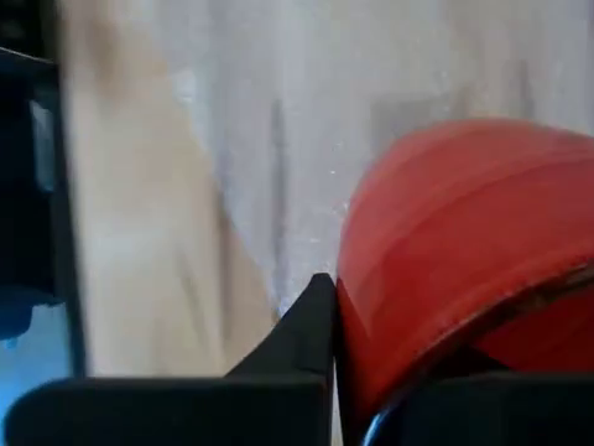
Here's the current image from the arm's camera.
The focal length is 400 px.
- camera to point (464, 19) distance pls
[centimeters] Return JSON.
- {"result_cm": 17.1}
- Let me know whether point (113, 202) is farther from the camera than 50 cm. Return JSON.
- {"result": false}
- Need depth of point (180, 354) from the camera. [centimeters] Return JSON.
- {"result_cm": 23.0}
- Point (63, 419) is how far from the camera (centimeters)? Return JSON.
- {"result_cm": 3.5}
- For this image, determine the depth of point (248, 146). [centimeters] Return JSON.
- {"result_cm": 20.9}
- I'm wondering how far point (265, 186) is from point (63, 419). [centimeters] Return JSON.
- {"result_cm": 17.6}
